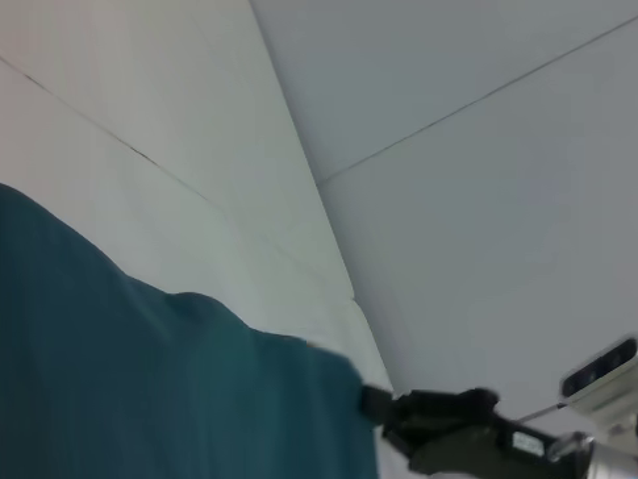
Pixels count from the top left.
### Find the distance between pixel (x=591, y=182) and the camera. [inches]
~37.2 in

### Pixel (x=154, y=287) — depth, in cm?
~47.7 cm

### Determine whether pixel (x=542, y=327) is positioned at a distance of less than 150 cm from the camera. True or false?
true

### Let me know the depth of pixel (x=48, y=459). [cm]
~29.7 cm

